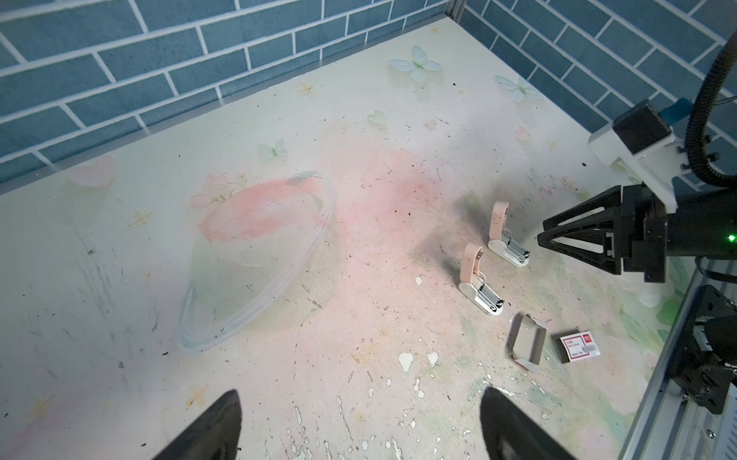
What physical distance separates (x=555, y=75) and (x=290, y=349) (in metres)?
0.775

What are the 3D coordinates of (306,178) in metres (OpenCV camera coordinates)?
(-0.079, -0.101, 0.390)

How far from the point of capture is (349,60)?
50.8cm

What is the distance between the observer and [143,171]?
0.351 metres

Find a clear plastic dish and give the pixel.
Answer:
(255, 263)

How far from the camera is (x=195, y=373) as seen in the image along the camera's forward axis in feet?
0.900

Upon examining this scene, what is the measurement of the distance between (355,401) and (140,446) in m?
0.210

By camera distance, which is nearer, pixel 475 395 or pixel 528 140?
pixel 475 395

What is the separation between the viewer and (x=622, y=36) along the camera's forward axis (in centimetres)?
49.4

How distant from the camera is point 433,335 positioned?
0.333 meters

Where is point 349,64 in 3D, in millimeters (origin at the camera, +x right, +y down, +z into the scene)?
(-20, -338, 504)

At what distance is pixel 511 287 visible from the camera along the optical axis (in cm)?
38.0

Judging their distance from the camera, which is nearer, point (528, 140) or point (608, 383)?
point (608, 383)

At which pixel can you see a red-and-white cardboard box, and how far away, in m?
(578, 346), 0.349 m

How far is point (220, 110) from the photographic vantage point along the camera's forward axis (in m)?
0.410

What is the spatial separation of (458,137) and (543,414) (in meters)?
0.421

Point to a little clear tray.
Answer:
(526, 344)

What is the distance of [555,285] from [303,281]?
14.89 inches

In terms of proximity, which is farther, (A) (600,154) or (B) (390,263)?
(B) (390,263)

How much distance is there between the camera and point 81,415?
246 mm
